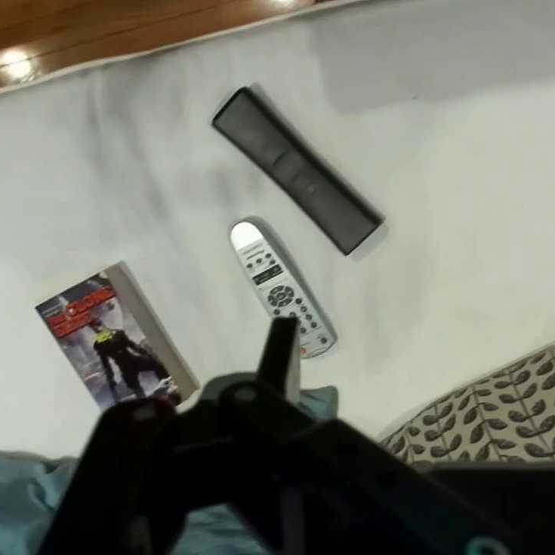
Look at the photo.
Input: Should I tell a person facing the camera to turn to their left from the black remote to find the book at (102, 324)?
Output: no
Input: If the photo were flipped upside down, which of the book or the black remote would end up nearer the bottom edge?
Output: the black remote
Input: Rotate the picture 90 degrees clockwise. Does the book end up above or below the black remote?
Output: above
